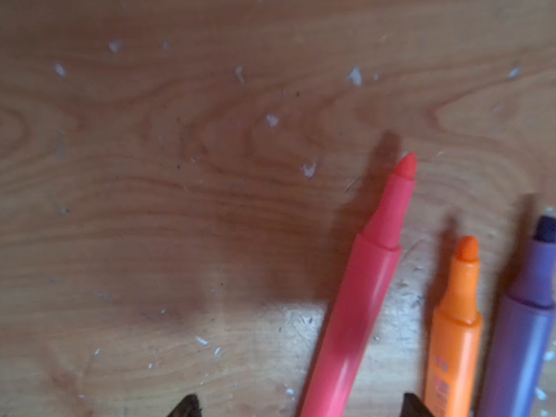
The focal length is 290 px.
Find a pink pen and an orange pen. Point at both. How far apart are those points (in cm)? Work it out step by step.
Pink pen: pixel (377, 250), depth ≈ 8.8 cm
Orange pen: pixel (457, 317), depth ≈ 9.6 cm
Offset across the image ≈ 3.6 cm
Depth offset = 9.6 - 8.8 = 0.8 cm
Total distance = √(offset across the image² + depth offset²) = √(3.6² + 0.8²) = 3.7 cm
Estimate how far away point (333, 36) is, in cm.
8.0
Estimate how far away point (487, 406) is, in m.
0.112
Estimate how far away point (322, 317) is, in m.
0.109
